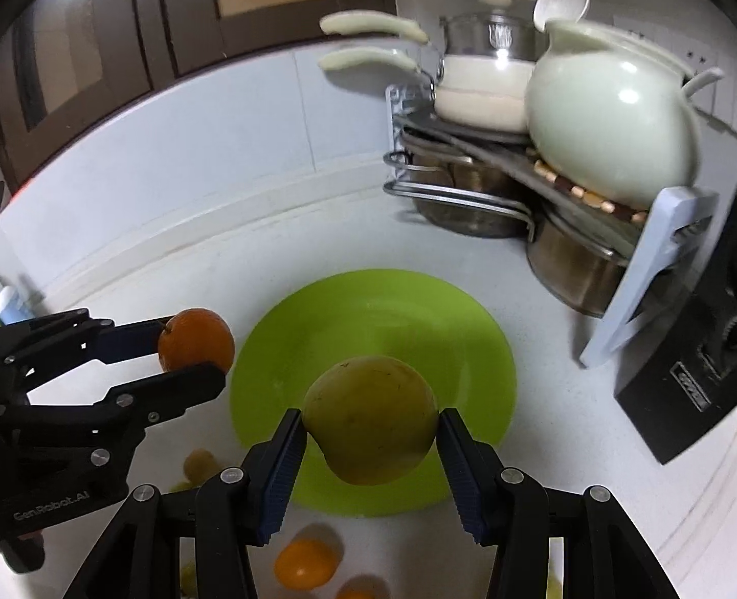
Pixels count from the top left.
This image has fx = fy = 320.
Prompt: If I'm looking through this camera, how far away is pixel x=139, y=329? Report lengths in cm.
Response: 12.8

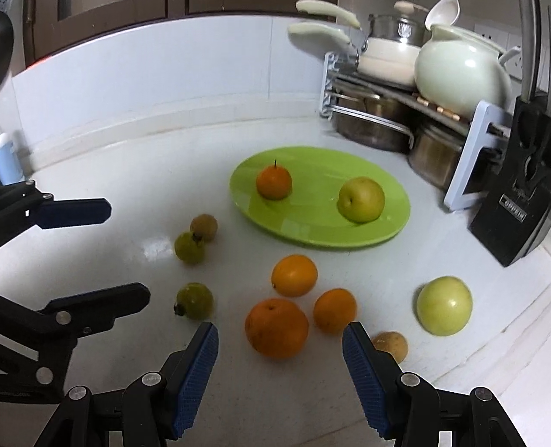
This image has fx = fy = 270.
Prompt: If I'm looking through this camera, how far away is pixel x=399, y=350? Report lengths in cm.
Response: 15.3

